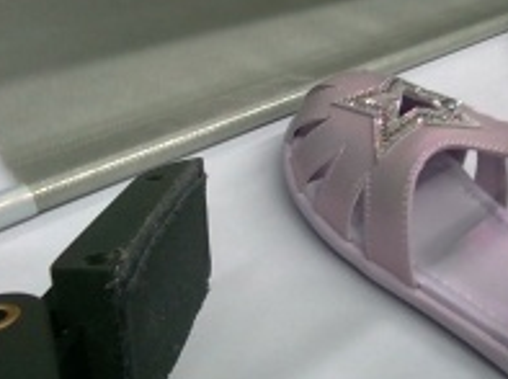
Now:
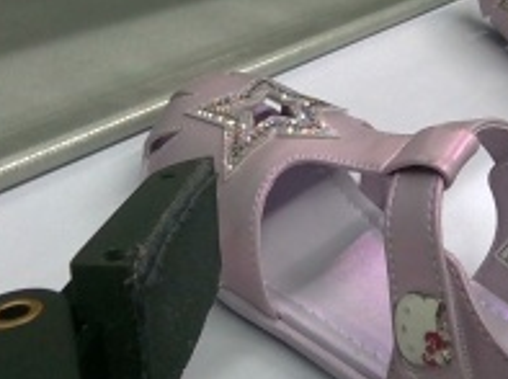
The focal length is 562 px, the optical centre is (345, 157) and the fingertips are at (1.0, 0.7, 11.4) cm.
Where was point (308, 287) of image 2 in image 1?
[440, 263]
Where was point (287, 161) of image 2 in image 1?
[437, 145]
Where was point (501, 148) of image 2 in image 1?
out of view
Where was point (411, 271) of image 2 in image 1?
out of view
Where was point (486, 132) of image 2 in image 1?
out of view
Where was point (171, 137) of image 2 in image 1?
[318, 124]
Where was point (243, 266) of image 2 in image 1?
[391, 238]
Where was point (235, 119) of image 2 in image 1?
[383, 109]
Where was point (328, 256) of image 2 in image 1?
[453, 239]
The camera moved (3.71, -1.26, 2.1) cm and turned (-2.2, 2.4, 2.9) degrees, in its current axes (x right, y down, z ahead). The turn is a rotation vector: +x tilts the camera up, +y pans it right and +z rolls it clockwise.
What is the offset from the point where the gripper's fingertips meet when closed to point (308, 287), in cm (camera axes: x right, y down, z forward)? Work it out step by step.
Same point in image 1: (440, 263)
Lens distortion: small
Corrected for the turn = (440, 263) rotated by (2.2, -2.4, -2.9) degrees = (420, 236)
Parallax in x = 420 - 308 = 112 px
Pixels from centre = 420 - 345 = 75 px
Depth = (focal length · move right - pixels from centre · move ahead) / parallax = (562 · 3.71 - 75 · 2.1) / 112 = (2085.02 - 157.5) / 112 = 1927.52 / 112 = 17.2 cm
Right of the camera = (x - centre x) · depth / focal length = (308 - 345) · 17.2 / 562 = -1.1 cm
Down from the camera = (y - centre y) · depth / focal length = (287 - 157) · 17.2 / 562 = 4.0 cm
Offset = (right, down, depth) - fingertips = (-1.1, 4.0, 17.2) - (1.0, 0.7, 11.4) = (-2.1, 3.3, 5.8) cm
Between the fingers? no
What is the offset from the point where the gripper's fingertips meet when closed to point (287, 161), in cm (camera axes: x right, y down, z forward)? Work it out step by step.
Same point in image 1: (437, 145)
Lens distortion: small
Corrected for the turn = (437, 145) rotated by (2.2, -2.4, -2.9) degrees = (412, 119)
Parallax in x = 412 - 287 = 125 px
Pixels from centre = 412 - 345 = 67 px
Depth = (focal length · move right - pixels from centre · move ahead) / parallax = (562 · 3.71 - 67 · 2.1) / 125 = (2085.02 - 140.7) / 125 = 1944.32 / 125 = 15.6 cm
Right of the camera = (x - centre x) · depth / focal length = (287 - 345) · 15.6 / 562 = -1.6 cm
Down from the camera = (y - centre y) · depth / focal length = (161 - 157) · 15.6 / 562 = 0.1 cm
Offset = (right, down, depth) - fingertips = (-1.6, 0.1, 15.6) - (1.0, 0.7, 11.4) = (-2.6, -0.6, 4.2) cm
Between the fingers? no
